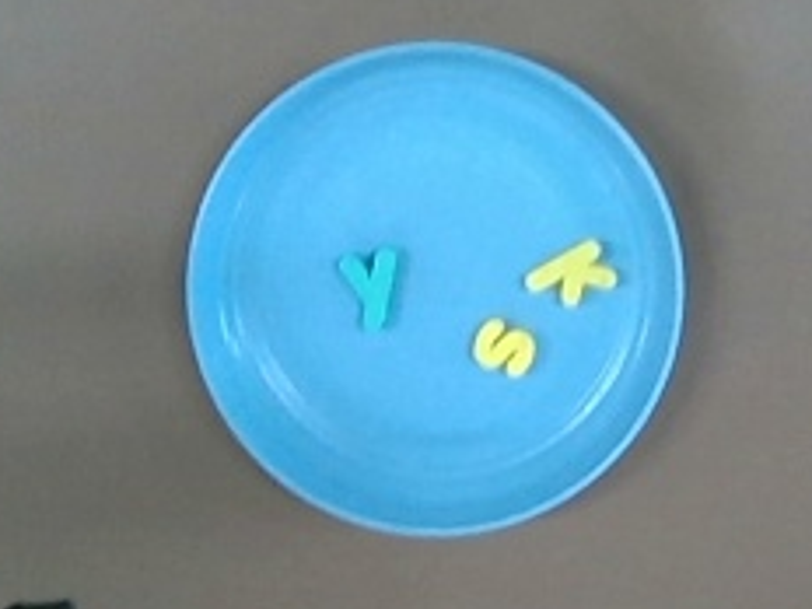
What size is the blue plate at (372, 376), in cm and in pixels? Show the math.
Physical size ≈ 19.7 cm
Opposite edges: (187, 288), (684, 288)
Apparent size = 684 - 187 = 497 px
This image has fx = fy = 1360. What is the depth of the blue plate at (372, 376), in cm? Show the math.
Distance = focal length * physical size / apparent size = 1360 * 19.7 / 497 = 53.9 cm
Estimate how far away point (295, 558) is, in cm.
56.7
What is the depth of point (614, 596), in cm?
56.8
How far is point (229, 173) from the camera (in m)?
0.535
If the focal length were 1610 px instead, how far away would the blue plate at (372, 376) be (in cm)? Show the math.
Distance = focal length * physical size / apparent size = 1610 * 19.7 / 497 = 63.8 cm
